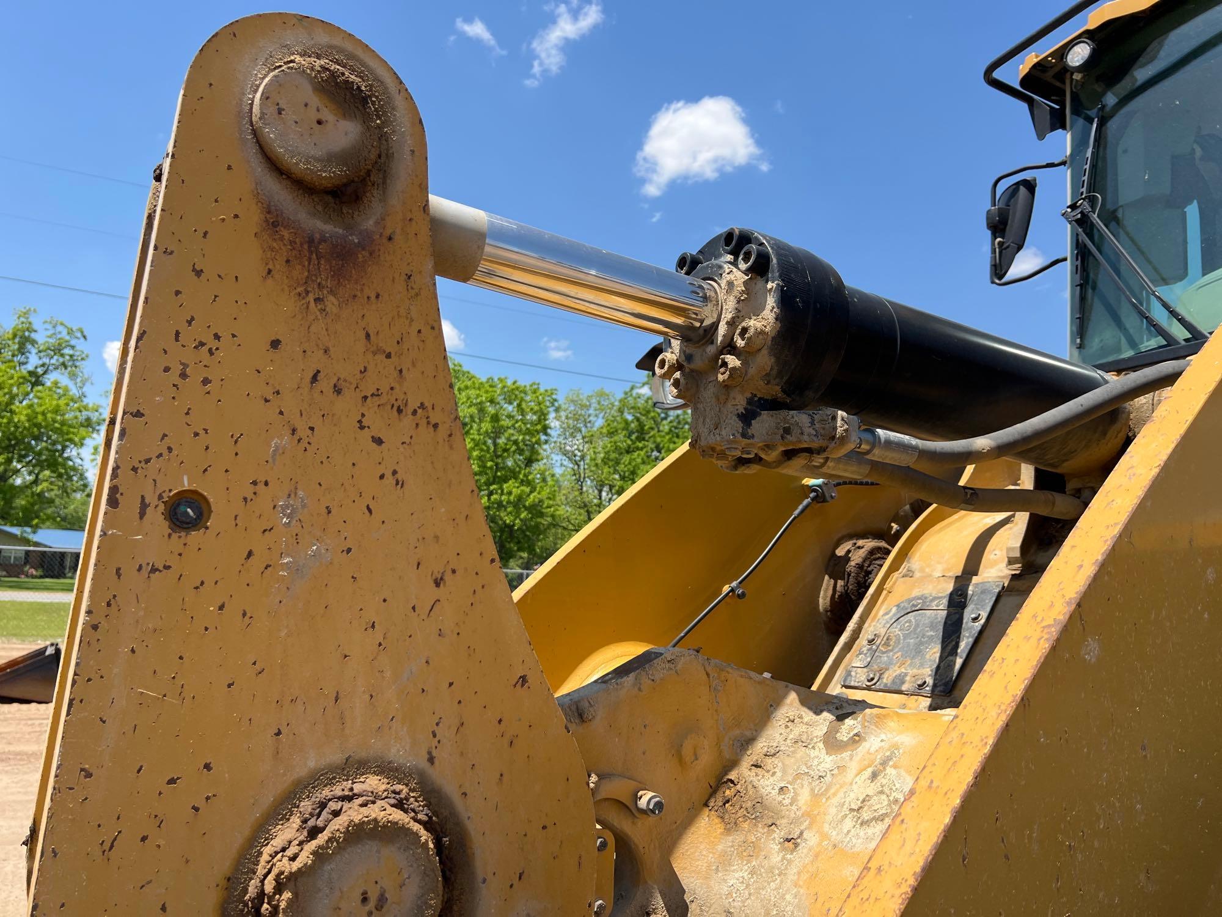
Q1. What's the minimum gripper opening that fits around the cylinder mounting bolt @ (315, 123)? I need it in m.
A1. 0.15 meters

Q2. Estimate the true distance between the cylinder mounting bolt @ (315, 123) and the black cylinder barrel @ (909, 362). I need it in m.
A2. 1.14 meters

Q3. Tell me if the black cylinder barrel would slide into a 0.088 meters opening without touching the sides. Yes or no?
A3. No

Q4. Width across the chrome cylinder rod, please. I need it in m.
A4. 0.10 meters

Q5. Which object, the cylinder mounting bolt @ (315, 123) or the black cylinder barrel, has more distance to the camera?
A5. The black cylinder barrel

